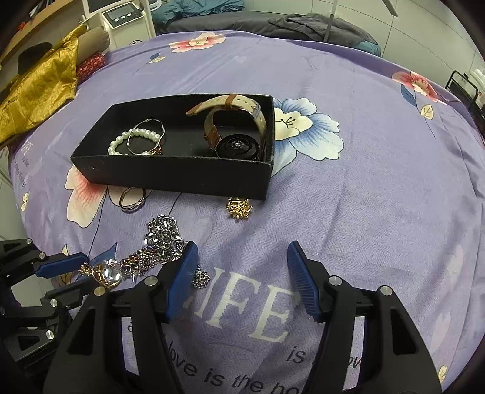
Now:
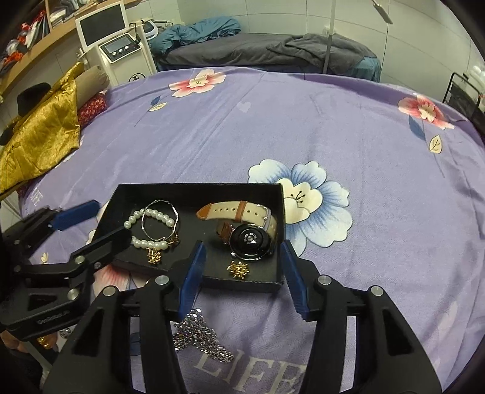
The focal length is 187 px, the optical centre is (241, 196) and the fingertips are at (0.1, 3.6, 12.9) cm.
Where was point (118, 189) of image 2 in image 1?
[108, 110]
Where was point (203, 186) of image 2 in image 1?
[194, 98]
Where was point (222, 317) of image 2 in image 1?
[200, 226]
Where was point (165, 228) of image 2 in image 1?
[151, 144]
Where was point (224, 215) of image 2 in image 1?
[214, 104]
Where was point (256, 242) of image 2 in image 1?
[244, 147]
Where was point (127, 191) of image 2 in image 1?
[117, 112]
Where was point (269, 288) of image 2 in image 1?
[257, 182]
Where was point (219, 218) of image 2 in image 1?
[209, 110]
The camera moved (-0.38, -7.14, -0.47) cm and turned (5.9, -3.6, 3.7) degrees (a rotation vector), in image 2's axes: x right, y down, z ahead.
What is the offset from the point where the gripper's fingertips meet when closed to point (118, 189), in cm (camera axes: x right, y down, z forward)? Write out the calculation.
In image 1: (108, 110)
Lens distortion: too large to triangulate
Depth by eye ≈ 19.7 cm
Right of the camera ≈ -15.6 cm
Down from the camera ≈ -0.8 cm
From the fingertips = (right, down, depth) - fingertips = (-15.6, -0.8, 19.7) - (0.1, 3.6, 12.9) = (-15.7, -4.4, 6.8) cm
Is that point where the fingertips would close? no
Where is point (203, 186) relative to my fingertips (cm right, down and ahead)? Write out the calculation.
In image 1: (194, 98)
Lens distortion: too large to triangulate
Depth by eye ≈ 18.5 cm
Right of the camera = (x - centre x) · depth / focal length = (203 - 241) · 18.5 / 187 = -3.8 cm
Down from the camera = (y - centre y) · depth / focal length = (186 - 196) · 18.5 / 187 = -1.0 cm
From the fingertips = (right, down, depth) - fingertips = (-3.8, -1.0, 18.5) - (0.1, 3.6, 12.9) = (-3.9, -4.6, 5.6) cm
Is that point where the fingertips would close? no
